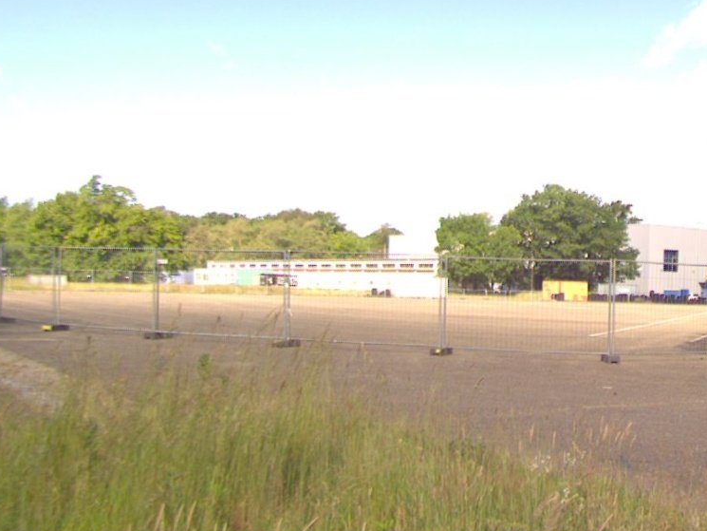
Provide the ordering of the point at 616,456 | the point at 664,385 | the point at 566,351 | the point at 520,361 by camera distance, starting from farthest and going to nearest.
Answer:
the point at 566,351
the point at 520,361
the point at 664,385
the point at 616,456

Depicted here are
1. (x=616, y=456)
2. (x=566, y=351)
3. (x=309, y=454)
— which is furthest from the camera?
(x=566, y=351)

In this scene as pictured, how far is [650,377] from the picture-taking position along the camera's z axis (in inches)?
586

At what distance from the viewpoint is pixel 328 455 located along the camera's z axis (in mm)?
6193

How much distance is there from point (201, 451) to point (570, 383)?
9.83 meters

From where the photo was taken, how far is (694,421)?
392 inches

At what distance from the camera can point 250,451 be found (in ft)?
17.1

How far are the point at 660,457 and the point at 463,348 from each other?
12726 millimetres

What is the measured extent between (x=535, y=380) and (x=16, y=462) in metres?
10.5

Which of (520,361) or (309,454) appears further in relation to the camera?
(520,361)

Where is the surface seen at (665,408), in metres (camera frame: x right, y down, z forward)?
(3.79, 1.68, 10.99)

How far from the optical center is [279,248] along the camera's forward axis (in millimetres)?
20832

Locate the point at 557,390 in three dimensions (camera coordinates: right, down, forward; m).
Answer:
(2.86, 1.69, 12.94)

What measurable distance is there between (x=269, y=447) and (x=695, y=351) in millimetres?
17584

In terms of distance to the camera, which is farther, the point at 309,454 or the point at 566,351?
the point at 566,351

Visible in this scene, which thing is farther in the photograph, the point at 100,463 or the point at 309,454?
the point at 309,454

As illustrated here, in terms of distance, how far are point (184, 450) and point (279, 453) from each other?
836 millimetres

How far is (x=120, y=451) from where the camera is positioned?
14.3ft

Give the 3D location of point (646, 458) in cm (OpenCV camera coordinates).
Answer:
(252, 161, 780)

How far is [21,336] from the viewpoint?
22282 millimetres

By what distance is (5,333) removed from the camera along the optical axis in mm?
23040

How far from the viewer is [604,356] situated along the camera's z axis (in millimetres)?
18216

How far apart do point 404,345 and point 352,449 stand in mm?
15549
